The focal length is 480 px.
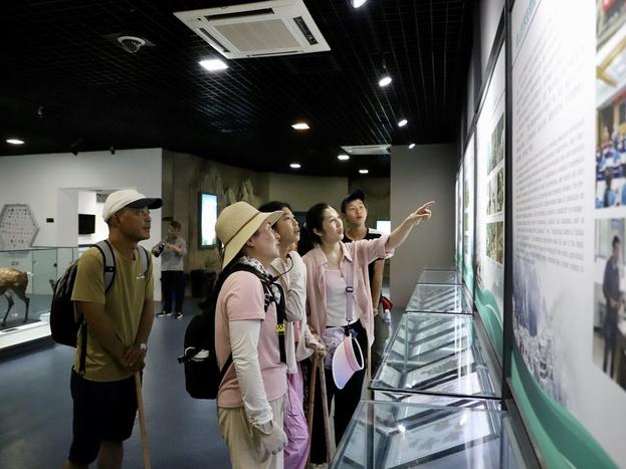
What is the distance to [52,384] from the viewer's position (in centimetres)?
456

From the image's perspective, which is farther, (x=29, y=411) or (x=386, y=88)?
(x=386, y=88)

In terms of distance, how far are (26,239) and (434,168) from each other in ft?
27.0

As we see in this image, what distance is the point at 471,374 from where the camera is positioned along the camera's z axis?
1896 millimetres

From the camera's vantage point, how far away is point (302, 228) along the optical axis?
320 centimetres

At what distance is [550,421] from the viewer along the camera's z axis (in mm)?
993

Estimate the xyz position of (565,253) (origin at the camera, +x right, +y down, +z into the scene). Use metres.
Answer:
(0.45, 0.03, 0.85)

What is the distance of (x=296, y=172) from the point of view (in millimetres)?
13405

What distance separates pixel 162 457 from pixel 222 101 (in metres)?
3.97

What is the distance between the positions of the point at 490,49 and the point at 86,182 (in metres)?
9.16

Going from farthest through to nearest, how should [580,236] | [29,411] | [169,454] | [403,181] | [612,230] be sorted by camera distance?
[403,181] → [29,411] → [169,454] → [580,236] → [612,230]

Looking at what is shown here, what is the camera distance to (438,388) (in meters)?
1.74

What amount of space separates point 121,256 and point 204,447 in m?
1.63

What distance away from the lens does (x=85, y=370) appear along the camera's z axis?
2.23 m

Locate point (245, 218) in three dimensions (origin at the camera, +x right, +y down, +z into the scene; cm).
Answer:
(-27, -7, 196)

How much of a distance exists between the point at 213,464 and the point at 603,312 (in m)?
2.88

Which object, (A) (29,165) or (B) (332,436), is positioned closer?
(B) (332,436)

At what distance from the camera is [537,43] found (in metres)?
1.09

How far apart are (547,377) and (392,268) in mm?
7632

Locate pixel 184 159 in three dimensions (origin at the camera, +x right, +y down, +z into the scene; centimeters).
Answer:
(-257, -151, 963)

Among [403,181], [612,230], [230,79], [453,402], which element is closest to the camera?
[612,230]

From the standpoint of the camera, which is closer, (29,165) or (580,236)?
(580,236)

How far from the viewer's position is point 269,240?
199 cm
